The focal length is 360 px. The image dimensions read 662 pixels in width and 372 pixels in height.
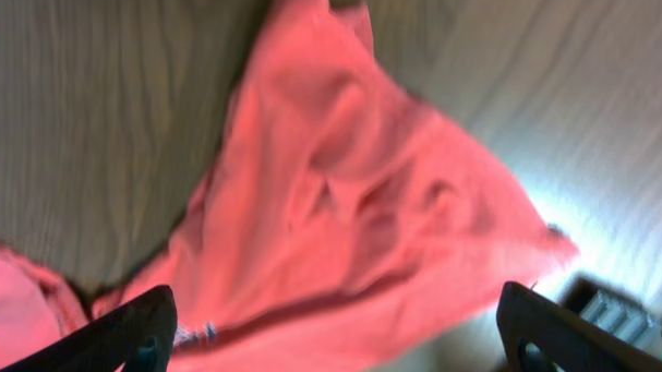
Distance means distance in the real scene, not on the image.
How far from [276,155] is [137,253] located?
0.565 feet

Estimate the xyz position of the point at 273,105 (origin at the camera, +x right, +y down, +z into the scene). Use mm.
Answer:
(-46, -65, 284)

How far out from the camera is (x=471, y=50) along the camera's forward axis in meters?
0.259

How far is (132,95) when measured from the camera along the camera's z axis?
0.293 m

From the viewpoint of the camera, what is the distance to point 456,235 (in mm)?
304

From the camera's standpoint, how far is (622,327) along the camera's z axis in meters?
0.299

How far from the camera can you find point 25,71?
29.6 cm

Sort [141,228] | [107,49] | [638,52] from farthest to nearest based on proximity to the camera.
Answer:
[141,228] → [107,49] → [638,52]

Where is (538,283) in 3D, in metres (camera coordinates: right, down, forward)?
(0.185, 0.086, 0.312)

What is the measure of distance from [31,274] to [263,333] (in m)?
0.242

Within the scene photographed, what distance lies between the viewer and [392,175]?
0.293 m

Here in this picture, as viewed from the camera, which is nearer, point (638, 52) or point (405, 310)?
point (638, 52)

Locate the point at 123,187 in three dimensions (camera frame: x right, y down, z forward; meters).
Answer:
(-0.187, 0.001, 0.320)

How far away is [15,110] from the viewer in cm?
30.7

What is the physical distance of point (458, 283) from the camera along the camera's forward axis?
31.8 centimetres

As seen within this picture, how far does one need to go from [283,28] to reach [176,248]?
0.219 m

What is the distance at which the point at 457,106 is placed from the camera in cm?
27.2

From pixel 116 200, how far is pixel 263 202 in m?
0.139

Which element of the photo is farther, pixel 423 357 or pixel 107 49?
pixel 423 357

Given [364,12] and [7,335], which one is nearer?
[364,12]

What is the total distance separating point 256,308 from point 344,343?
9.2 centimetres

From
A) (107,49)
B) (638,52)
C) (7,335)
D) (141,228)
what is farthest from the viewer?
(7,335)

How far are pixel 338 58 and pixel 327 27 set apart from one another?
0.075 feet
